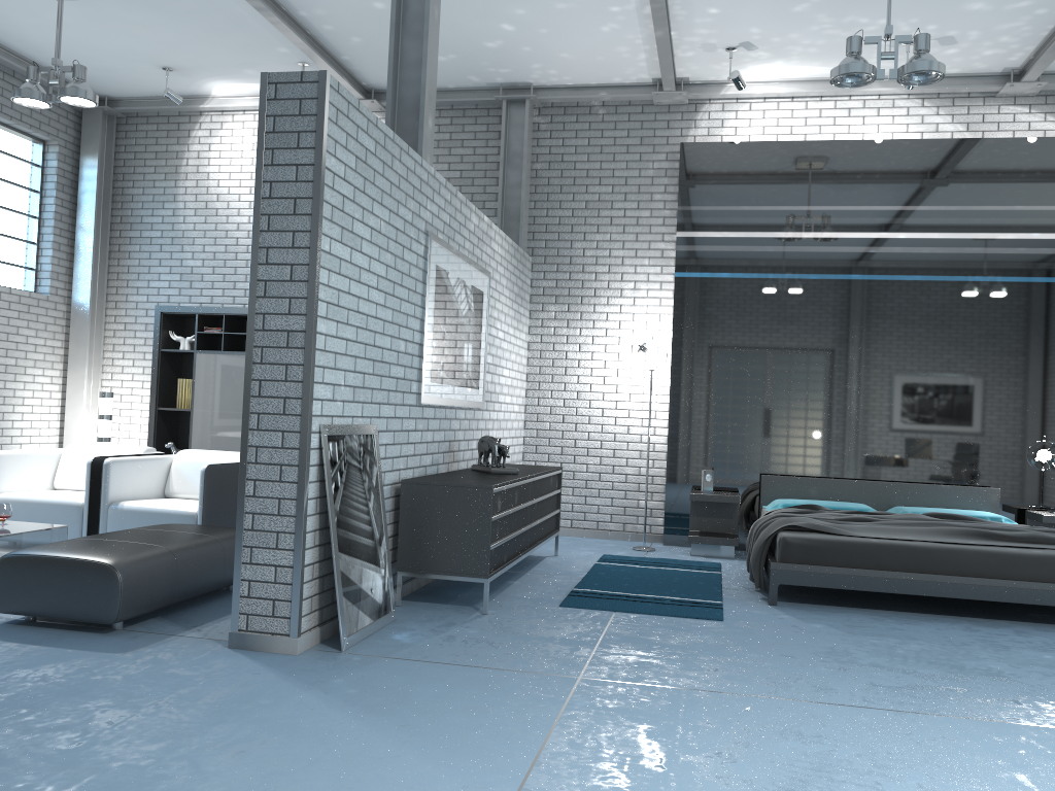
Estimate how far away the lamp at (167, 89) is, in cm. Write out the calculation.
Opposite edges: (165, 66), (178, 105)
True size: about 36.5 cm
Size in pixels = sqrt((178 - 165)^2 + (105 - 66)^2) = 41 px
Focal length: about 910 px
Depth = focal length * true size / size in pixels = 910 * 36.5 / 41 = 810.1 cm
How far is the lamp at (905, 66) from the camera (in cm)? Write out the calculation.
Opposite edges: (912, 36), (912, 88)
True size: about 39.7 cm
Size in pixels = 88 - 36 = 52 px
Depth = focal length * true size / size in pixels = 910 * 39.7 / 52 = 694.8 cm
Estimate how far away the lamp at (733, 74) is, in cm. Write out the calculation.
Opposite edges: (730, 46), (739, 91)
True size: about 35.5 cm
Size in pixels = sqrt((739 - 730)^2 + (91 - 46)^2) = 46 px
Depth = focal length * true size / size in pixels = 910 * 35.5 / 46 = 702.3 cm
